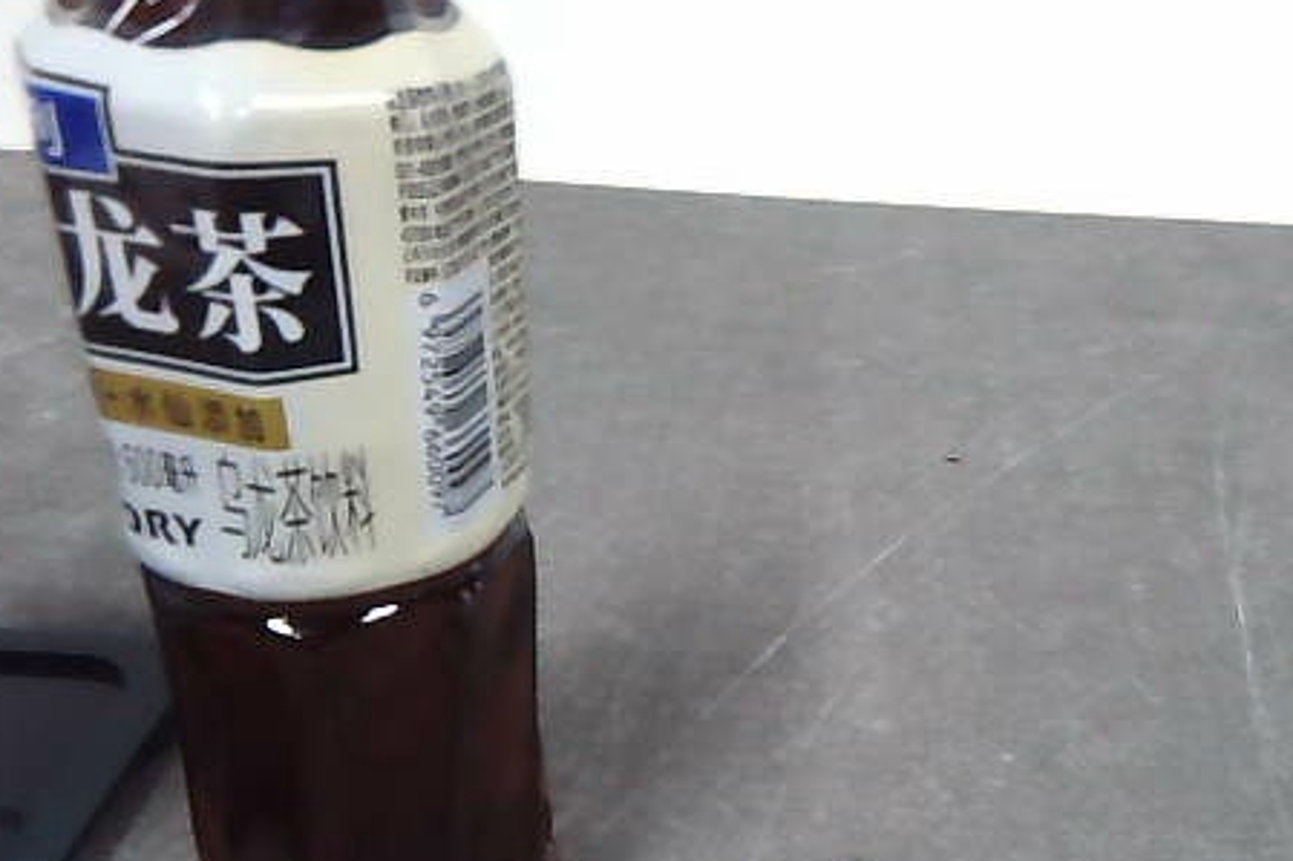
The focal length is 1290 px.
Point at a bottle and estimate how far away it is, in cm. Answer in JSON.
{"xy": [272, 113], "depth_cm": 14.9}
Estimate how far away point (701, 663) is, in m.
0.344
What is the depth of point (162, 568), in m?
0.178
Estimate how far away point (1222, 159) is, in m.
0.665
